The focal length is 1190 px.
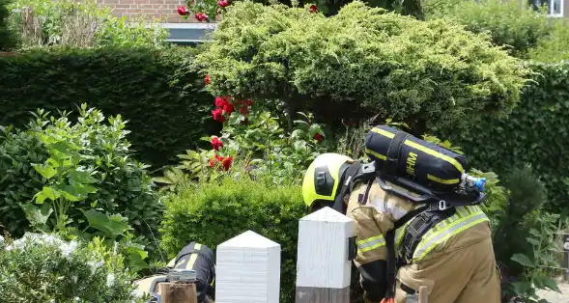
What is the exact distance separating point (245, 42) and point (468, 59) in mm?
1579

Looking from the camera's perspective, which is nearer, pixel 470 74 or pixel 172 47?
pixel 470 74

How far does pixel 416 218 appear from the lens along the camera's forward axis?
5.95 meters

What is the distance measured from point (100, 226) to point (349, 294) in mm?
2654

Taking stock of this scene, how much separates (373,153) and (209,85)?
312 cm

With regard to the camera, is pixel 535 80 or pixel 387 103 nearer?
pixel 387 103

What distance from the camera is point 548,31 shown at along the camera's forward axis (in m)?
24.4

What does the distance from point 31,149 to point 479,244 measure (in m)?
4.12

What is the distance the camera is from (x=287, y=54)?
8210 mm

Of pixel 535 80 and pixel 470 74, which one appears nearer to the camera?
pixel 470 74

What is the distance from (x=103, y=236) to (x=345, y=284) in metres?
2.93

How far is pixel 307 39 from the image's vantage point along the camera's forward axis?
8171 mm

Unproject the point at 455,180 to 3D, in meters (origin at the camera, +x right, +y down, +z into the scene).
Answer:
(0.84, 0.15, 5.83)

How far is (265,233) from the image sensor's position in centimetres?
660

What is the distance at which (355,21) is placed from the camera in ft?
28.2

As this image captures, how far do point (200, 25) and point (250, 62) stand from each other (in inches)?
308

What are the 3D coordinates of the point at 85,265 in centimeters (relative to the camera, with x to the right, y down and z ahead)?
(-83, 48, 505)

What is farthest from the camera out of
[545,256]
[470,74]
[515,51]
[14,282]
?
[515,51]

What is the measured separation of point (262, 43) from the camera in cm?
835

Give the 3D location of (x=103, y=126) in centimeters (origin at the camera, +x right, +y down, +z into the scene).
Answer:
(-136, -19, 912)

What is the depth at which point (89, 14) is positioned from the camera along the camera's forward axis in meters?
14.6

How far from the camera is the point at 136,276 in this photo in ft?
25.1

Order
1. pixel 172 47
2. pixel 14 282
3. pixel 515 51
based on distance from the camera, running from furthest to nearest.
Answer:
pixel 515 51 > pixel 172 47 > pixel 14 282
